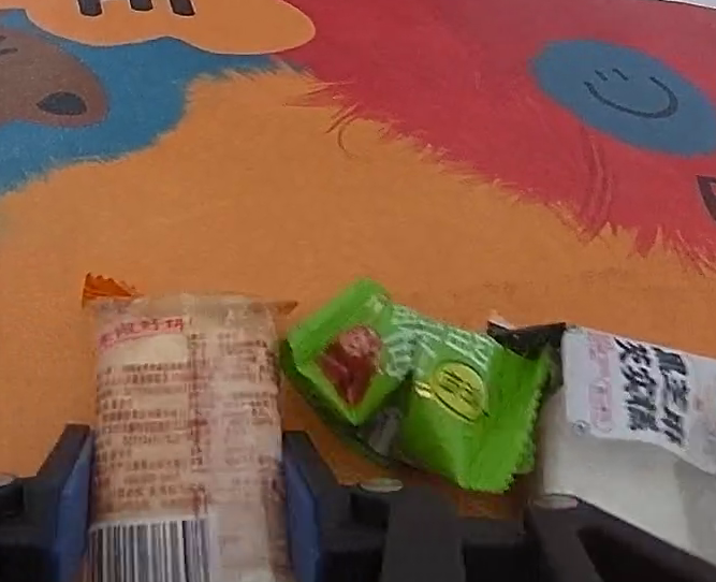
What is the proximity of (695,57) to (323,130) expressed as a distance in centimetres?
22.0

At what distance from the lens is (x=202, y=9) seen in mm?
307

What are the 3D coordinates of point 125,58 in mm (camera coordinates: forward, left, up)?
(270, 82, 84)

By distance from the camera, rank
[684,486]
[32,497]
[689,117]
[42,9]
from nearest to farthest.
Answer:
[32,497]
[684,486]
[42,9]
[689,117]

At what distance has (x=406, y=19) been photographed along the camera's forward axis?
32.9 centimetres

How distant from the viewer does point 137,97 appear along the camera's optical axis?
25.4 cm

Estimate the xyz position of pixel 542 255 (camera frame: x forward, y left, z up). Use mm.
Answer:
(233, -55, 10)

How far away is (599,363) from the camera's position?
163mm

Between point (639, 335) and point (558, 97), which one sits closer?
point (639, 335)

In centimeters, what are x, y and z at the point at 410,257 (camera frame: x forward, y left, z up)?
(22.2, -1.5, 0.9)

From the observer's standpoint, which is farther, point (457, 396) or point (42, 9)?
point (42, 9)

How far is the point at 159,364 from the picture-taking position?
0.460 ft

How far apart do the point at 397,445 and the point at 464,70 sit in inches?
7.49

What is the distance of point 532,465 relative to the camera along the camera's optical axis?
0.508 feet

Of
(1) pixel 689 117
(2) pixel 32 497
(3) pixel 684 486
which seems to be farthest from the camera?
(1) pixel 689 117

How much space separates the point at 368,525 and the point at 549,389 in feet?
0.22

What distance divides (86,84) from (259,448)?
0.565ft

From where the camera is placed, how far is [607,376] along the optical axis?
161 mm

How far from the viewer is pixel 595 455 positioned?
15.0cm

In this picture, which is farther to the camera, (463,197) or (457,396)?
(463,197)

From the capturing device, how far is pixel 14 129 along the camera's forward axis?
232 mm

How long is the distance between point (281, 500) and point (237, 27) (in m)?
0.22

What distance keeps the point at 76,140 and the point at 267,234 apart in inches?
2.76
